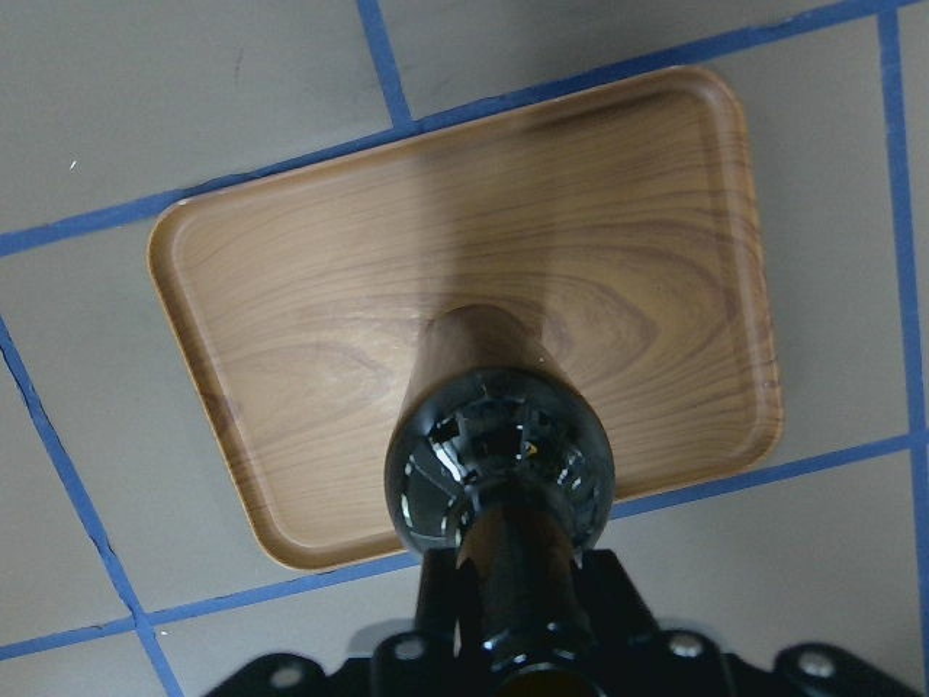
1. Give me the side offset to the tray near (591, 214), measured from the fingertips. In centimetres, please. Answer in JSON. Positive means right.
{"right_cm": 5.1}
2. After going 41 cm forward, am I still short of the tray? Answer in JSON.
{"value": false}
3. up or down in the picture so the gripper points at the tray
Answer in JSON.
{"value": "up"}
